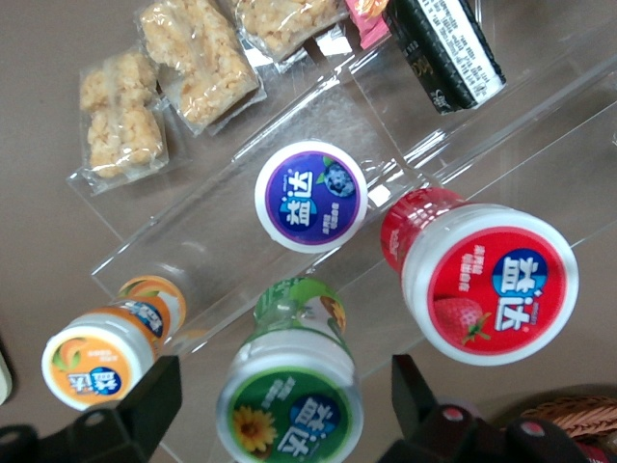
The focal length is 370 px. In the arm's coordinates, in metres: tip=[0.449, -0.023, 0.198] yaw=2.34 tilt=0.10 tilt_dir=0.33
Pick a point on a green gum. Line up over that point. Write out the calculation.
Green gum: at (290, 401)
Going straight down, the gripper lands at: (289, 359)
Offset right in the image ≈ 0.003 m
Offset up in the image ≈ -0.001 m
Image right, in the arm's axes = (cos(yaw), sin(yaw)) = (cos(2.34), sin(2.34)) = (-0.696, 0.718)
Image up, in the arm's axes = (-sin(yaw), cos(yaw)) = (-0.718, -0.696)
Move = offset right * image right + offset up * image up = 0.003 * (-0.696, 0.718) + (-0.001) * (-0.718, -0.696) = (-0.001, 0.003) m
Target = tip + move = (0.449, -0.023) + (-0.001, 0.003) = (0.448, -0.020) m
Distance to move = sqrt((-0.001)^2 + 0.003^2) = 0.003 m
Lined up before moving (within 0.02 m)? 0.003 < 0.02, so yes
